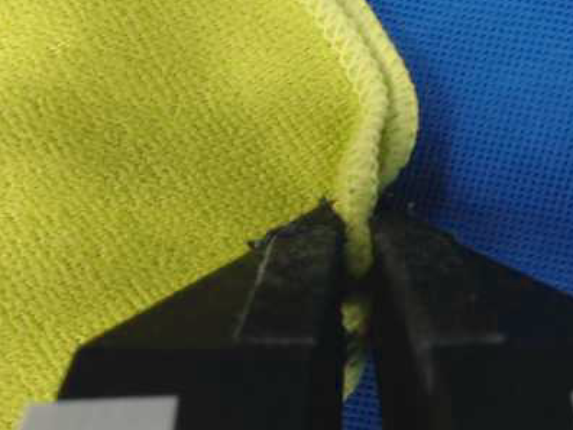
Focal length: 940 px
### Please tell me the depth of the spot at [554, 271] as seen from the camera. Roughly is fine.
~17 cm.

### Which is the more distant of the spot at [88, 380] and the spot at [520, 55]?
The spot at [520, 55].

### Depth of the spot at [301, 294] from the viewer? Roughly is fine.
~10 cm.

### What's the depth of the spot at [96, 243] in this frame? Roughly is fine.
~16 cm.

